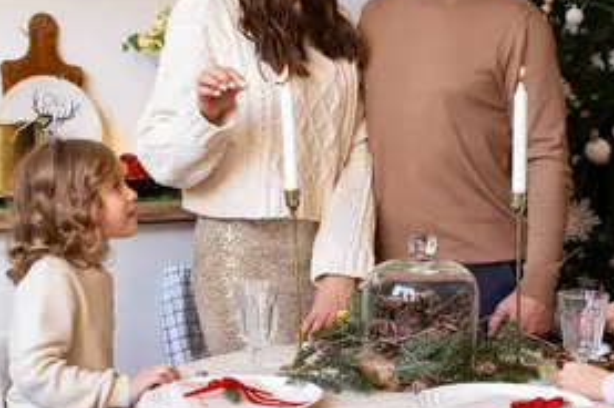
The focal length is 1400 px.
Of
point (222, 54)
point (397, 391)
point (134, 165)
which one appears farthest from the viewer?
point (134, 165)

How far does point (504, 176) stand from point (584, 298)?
75 cm

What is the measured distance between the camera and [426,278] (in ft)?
6.84

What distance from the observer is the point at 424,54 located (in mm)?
2667

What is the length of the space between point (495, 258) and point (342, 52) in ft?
1.60

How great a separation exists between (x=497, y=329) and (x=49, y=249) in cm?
73

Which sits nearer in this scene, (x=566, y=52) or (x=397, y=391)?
(x=397, y=391)

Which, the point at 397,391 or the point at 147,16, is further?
the point at 147,16

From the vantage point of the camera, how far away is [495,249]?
2.63 m

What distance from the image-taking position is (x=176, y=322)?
287 centimetres

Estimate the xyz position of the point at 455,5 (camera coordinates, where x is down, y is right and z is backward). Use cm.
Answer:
(-38, 29, -269)

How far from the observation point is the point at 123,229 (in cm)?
230

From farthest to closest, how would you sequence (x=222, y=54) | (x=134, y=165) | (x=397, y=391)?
(x=134, y=165) > (x=222, y=54) > (x=397, y=391)

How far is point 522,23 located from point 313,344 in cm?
84

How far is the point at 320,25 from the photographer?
8.72 ft

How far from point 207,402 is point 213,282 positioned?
2.31ft

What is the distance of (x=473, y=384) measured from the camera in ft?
6.38

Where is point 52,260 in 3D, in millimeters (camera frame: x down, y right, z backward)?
(90, -406, -2224)

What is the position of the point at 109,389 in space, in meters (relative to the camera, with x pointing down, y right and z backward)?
(0.29, -0.31, -2.19)

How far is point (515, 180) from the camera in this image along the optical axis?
2.01 metres

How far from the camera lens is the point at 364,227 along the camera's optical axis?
2594 millimetres

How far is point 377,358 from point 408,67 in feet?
2.55

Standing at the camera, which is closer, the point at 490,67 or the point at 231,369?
the point at 231,369
